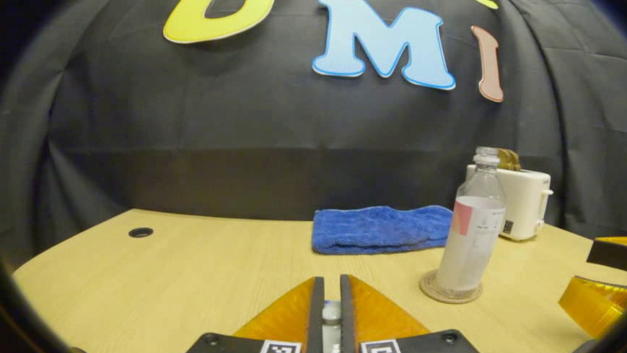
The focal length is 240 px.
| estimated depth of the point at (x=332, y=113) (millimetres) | 498 |
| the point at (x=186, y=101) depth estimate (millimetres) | 455 |
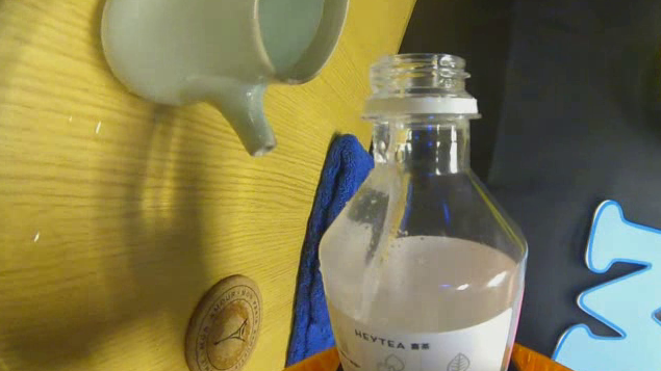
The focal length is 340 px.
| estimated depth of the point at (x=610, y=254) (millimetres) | 312 |
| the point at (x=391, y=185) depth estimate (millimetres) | 88 |
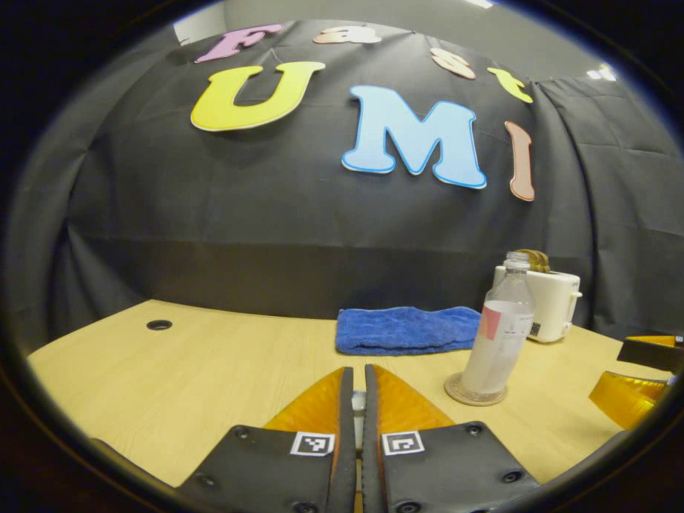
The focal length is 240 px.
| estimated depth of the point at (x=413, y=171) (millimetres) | 515 |
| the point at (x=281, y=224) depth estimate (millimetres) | 493 |
